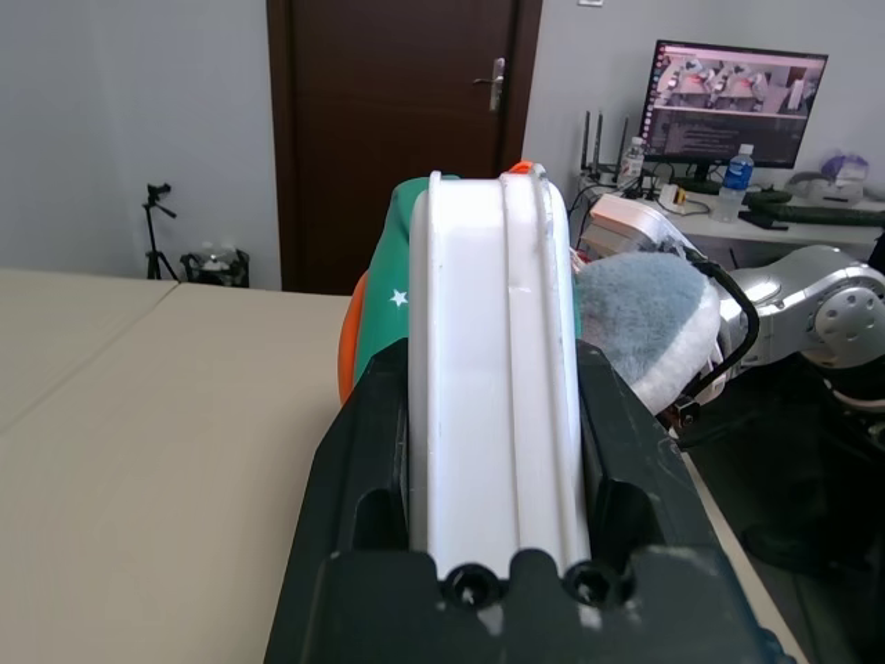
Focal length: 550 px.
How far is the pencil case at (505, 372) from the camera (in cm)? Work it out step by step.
Actual size ≈ 2.8 cm
Edges: (409, 378), (576, 369)
Apparent size = √((576 − 409)² + (378 − 369)²) = 167 px
Distance = focal length × actual size ÷ apparent size = 550 × 2.8 ÷ 167 = 9.2 cm
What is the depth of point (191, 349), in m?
0.579
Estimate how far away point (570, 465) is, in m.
0.086
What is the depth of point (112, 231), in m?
2.120
